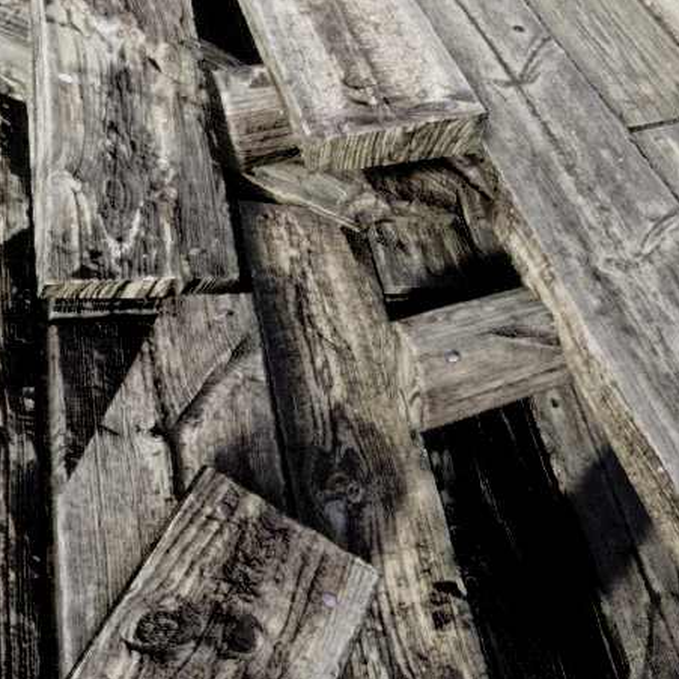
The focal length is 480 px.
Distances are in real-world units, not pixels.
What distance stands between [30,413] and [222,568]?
0.70 meters

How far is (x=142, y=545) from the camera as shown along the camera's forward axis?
4.16 ft

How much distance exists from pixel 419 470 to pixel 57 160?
1572mm

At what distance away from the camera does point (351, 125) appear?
1.35 m

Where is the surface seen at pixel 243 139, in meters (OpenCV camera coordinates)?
(-0.35, -0.73, 1.76)

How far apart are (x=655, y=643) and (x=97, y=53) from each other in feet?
10.1

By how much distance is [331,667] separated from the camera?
122 cm

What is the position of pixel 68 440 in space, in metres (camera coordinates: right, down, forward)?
(-0.76, 0.28, 1.42)

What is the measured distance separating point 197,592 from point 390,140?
1289 mm

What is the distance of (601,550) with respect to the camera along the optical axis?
1969 millimetres

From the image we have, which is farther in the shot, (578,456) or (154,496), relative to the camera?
(578,456)

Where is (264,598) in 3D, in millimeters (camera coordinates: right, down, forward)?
(-178, 628, 1207)

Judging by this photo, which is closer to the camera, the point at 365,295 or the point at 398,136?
the point at 398,136

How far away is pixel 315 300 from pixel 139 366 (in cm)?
70

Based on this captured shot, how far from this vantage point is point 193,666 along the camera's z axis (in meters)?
1.12

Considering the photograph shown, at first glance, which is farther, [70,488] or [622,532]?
[622,532]

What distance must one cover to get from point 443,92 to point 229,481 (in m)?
1.27

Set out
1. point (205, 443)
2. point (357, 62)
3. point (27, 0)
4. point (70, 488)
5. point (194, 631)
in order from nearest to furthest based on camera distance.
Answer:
1. point (194, 631)
2. point (70, 488)
3. point (205, 443)
4. point (357, 62)
5. point (27, 0)

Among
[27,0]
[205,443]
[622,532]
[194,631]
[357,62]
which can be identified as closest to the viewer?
[194,631]

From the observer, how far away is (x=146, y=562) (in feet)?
3.74

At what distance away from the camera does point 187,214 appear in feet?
5.33

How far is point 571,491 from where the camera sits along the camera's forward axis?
2018 millimetres

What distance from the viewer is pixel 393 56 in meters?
1.50
